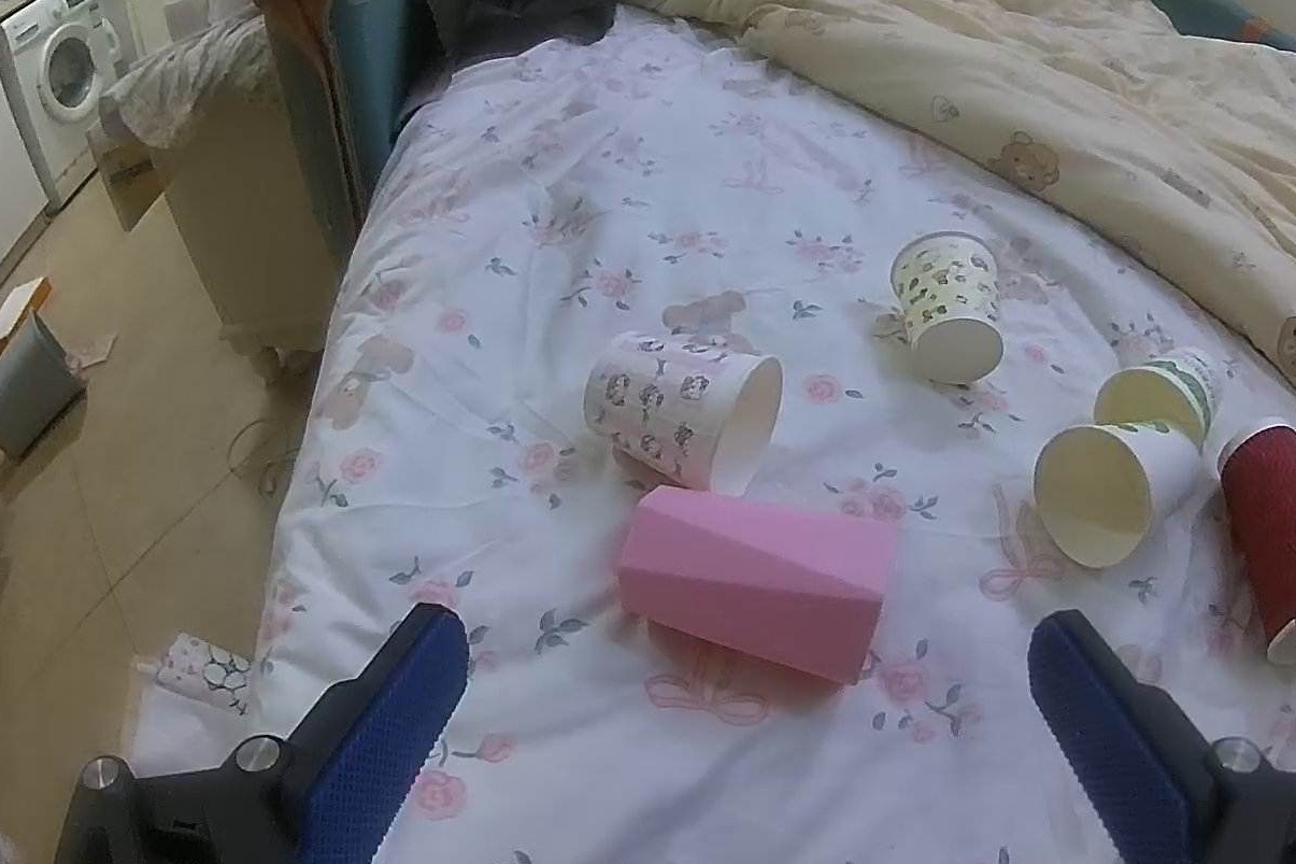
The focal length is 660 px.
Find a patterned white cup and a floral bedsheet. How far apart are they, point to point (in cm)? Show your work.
Patterned white cup: pixel (678, 415), depth ≈ 27.2 cm
Floral bedsheet: pixel (636, 862), depth ≈ 19.4 cm
Gap across the image ≈ 15.8 cm
Depth gap = 27.2 - 19.4 = 7.8 cm
Distance = √(gap across the image² + depth gap²) = √(15.8² + 7.8²) = 17.6 cm
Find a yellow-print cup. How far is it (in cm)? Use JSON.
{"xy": [949, 301], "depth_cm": 34.9}
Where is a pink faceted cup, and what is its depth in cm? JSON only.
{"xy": [760, 595], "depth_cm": 22.7}
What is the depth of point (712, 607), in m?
0.23
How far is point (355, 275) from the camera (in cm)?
37.7
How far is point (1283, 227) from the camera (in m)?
0.49
